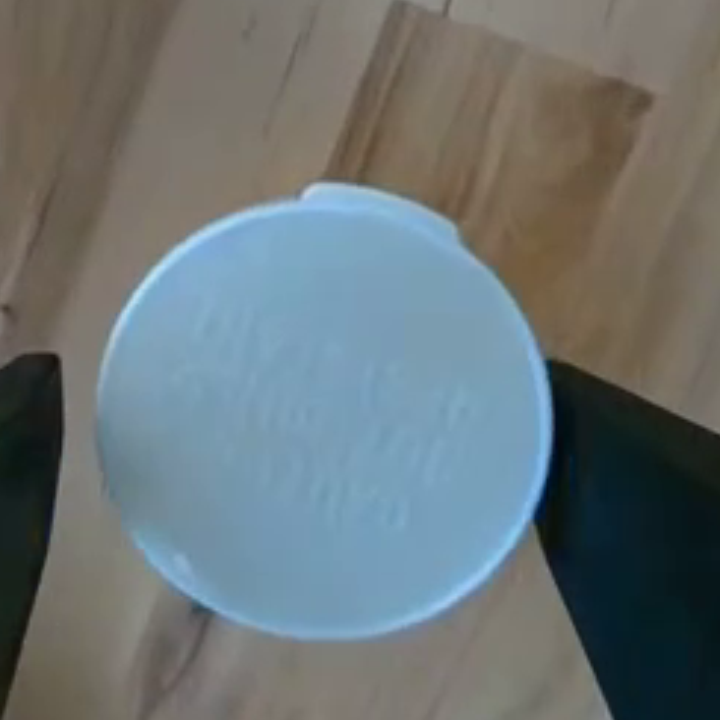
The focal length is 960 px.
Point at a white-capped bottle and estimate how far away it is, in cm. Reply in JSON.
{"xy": [323, 417], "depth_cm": 9.1}
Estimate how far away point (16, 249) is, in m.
0.171
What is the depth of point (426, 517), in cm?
9.0
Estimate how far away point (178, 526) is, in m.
0.092
